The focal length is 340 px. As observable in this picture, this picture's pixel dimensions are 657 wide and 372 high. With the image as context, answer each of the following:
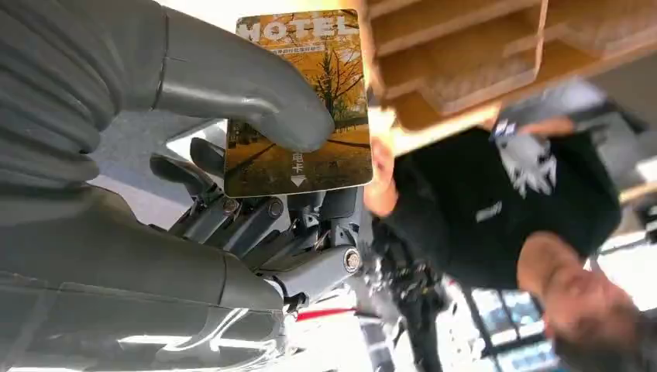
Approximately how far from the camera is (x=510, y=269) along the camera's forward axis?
2.654ft

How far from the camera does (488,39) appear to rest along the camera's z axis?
0.678ft

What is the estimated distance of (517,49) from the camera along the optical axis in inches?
7.90

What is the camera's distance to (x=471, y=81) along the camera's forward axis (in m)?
0.20

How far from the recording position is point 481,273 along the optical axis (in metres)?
0.84

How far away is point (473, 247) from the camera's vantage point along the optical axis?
84.9 cm
